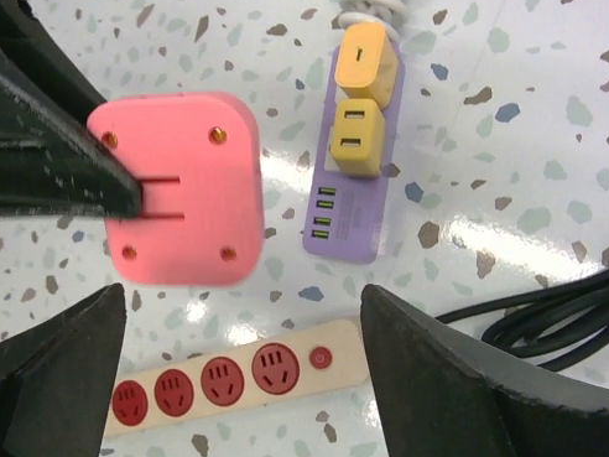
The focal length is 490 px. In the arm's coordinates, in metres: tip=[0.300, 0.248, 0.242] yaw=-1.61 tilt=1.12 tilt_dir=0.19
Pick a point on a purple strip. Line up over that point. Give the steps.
Purple strip: pixel (355, 214)
Where the gripper would land: (383, 316)
Offset right in the image ≈ -0.009 m
Offset up in the image ≈ 0.070 m
Image right, in the arm's axes = (cos(yaw), sin(yaw)) = (cos(-1.61), sin(-1.61)) = (-0.039, -0.999)
Image up, in the arm's axes = (-sin(yaw), cos(yaw)) = (0.999, -0.039)
Move = offset right · image right + offset up · image up = -0.009 · (-0.039, -0.999) + 0.070 · (0.999, -0.039) = (0.070, 0.006) m
Target = tip + move = (0.300, 0.248) + (0.070, 0.006) = (0.370, 0.254) m
Distance to move = √(0.070² + 0.006²) = 0.070 m
Lined up before moving (within 0.02 m)? 0.070 ≥ 0.02, so no
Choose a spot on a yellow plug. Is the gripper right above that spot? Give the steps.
Yellow plug: pixel (367, 68)
Where the gripper would land: (383, 316)
Offset right in the image ≈ 0.014 m, ignoring height (the point only appears left of the landing spot because of the viewpoint)
Offset up in the image ≈ 0.151 m
Image right, in the arm's axes = (cos(yaw), sin(yaw)) = (cos(-1.61), sin(-1.61)) = (-0.039, -0.999)
Image up, in the arm's axes = (-sin(yaw), cos(yaw)) = (0.999, -0.039)
Move = offset right · image right + offset up · image up = 0.014 · (-0.039, -0.999) + 0.151 · (0.999, -0.039) = (0.150, -0.020) m
Target = tip + move = (0.300, 0.248) + (0.150, -0.020) = (0.450, 0.228) m
Distance to move = √(0.150² + (-0.020)²) = 0.151 m
Lined up (within 0.02 m)? 0.151 ≥ 0.02, so no
